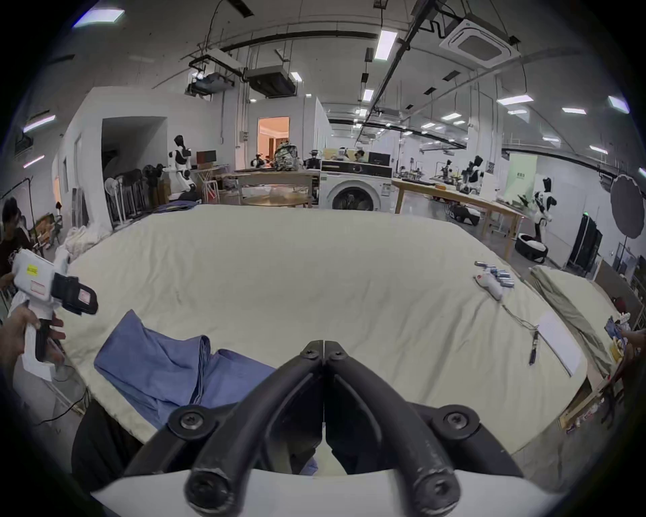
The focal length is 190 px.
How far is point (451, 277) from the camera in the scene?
489 mm

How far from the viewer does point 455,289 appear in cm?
43.7

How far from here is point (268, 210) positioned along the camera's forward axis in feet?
3.350

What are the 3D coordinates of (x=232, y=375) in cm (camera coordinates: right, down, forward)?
(-13.5, 17.5, 23.1)

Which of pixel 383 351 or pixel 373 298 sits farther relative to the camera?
pixel 373 298

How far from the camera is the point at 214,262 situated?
0.499 m

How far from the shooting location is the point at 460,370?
0.236m

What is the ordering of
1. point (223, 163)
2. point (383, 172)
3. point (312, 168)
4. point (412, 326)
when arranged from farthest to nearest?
1. point (223, 163)
2. point (312, 168)
3. point (383, 172)
4. point (412, 326)

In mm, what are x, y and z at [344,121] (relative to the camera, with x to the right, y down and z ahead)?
(883, -5782, 6731)

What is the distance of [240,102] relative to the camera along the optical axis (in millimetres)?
4386

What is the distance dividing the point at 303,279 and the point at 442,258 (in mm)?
493

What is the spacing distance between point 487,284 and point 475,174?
410.3cm

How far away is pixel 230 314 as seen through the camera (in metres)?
0.343

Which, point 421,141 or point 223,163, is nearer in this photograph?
point 223,163

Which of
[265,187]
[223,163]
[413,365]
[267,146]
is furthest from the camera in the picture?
[267,146]

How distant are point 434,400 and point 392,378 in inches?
3.07

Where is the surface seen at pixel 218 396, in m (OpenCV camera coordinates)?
(-0.147, 0.194, 0.197)

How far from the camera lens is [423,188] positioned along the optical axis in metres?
1.406

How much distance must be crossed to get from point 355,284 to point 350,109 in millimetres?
8802

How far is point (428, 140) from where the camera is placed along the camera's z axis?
6.130 m

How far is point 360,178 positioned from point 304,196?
0.787 metres

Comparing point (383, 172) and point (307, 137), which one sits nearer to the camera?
point (383, 172)

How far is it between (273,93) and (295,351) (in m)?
6.884
